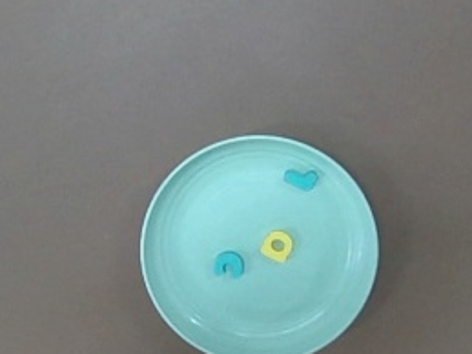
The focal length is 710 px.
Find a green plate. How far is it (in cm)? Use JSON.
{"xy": [241, 190], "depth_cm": 60.2}
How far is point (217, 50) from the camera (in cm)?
58.6
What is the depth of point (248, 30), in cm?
58.4
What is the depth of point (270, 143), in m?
0.575
